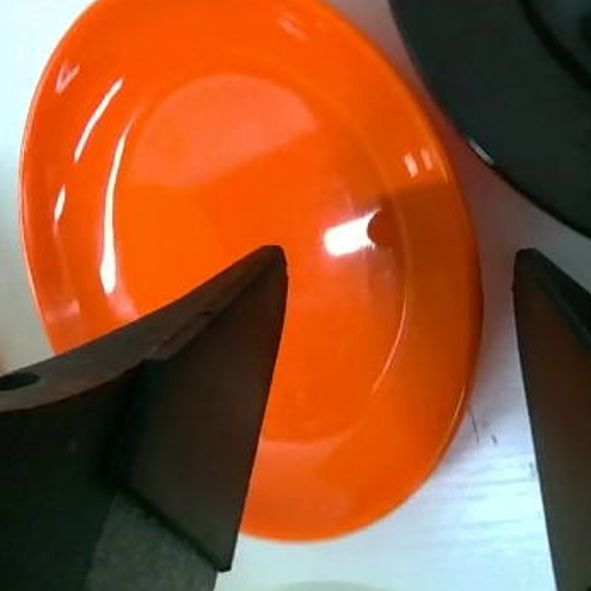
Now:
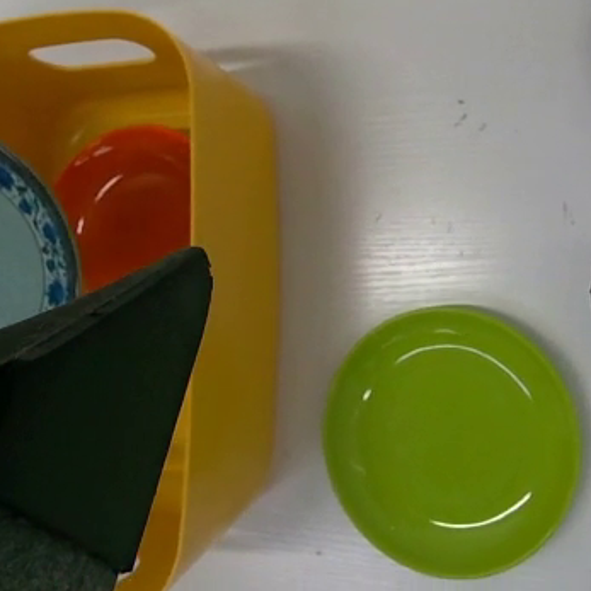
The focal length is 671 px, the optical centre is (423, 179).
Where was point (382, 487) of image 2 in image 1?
out of view
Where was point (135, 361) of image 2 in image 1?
on the gripper
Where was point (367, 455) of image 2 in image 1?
out of view
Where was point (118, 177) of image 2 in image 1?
out of view
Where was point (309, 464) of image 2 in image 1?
out of view
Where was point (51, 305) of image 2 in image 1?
on the gripper
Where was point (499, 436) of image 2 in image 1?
out of view
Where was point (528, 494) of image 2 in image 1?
out of view
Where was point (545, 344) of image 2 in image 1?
out of view
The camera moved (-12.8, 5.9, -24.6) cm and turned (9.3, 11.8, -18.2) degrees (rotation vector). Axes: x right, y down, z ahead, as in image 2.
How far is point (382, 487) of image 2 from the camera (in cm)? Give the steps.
In image 1: out of view, so can't triangulate
Estimated depth ≈ 39.4 cm
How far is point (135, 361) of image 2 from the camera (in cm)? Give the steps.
In image 1: it moves with the camera, so can't triangulate
Estimated depth ≈ 11.2 cm
